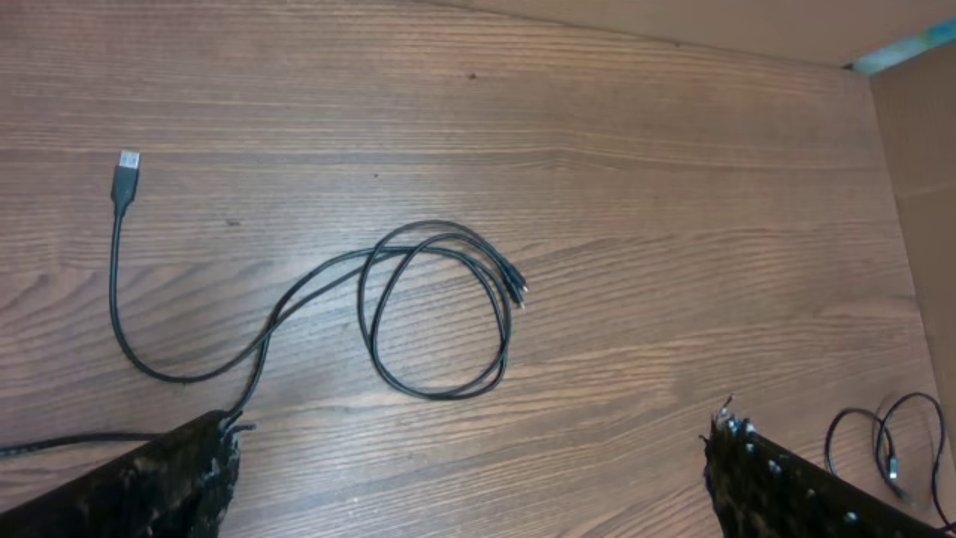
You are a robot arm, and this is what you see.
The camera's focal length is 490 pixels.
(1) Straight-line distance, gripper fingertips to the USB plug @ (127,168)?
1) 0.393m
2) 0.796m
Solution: 1
